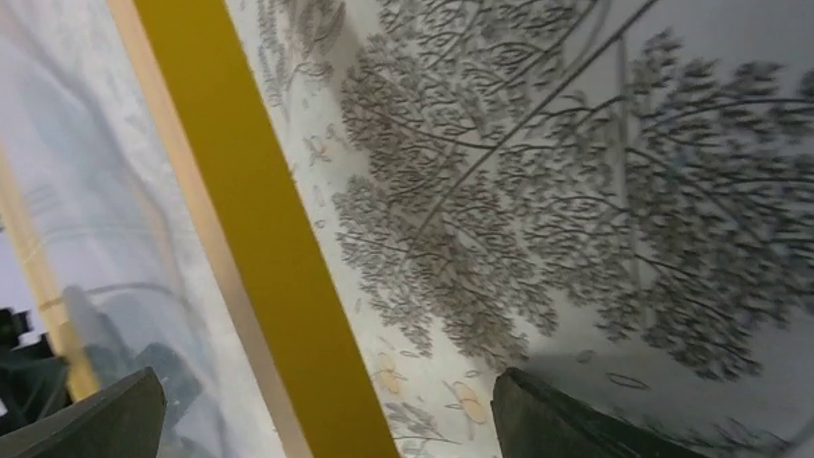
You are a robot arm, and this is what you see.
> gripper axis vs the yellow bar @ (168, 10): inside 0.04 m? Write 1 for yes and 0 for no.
0
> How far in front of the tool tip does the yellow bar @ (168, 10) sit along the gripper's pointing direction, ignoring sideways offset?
0.040 m
